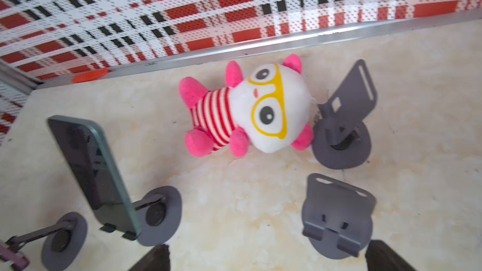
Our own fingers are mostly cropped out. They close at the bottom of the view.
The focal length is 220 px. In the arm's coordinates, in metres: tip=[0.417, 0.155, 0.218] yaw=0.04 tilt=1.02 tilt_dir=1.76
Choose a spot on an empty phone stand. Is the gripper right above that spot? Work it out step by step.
Empty phone stand: pixel (336, 216)
Spot straight below the gripper: (307, 268)
Offset right in the image ~ 0.039 m
Offset up in the image ~ 0.040 m
Image right, in the arm's axes = (cos(yaw), sin(yaw)) = (cos(0.04), sin(0.04)) = (0.999, 0.040)
Image up, in the arm's axes = (-sin(yaw), cos(yaw)) = (-0.040, 0.999)
Move = offset right * image right + offset up * image up = 0.039 * (0.999, 0.040) + 0.040 * (-0.040, 0.999) = (0.037, 0.042) m
New position = tip + move = (0.417, 0.155) + (0.037, 0.042) = (0.454, 0.197) m
Distance to move = sqrt(0.037**2 + 0.042**2) = 0.056 m
Lined up (within 0.02 m)? 0.056 >= 0.02, so no
